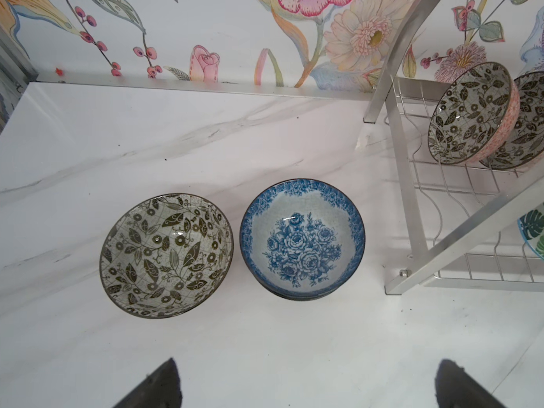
How far ahead of the fingertips, in the direction they point, is the blue-and-white bowl at (301,238)? Measure in inches. No need to be exact.
Projected onto the approach axis, the distance from the fingertips to the blue-and-white bowl at (301,238) comes to 8in.

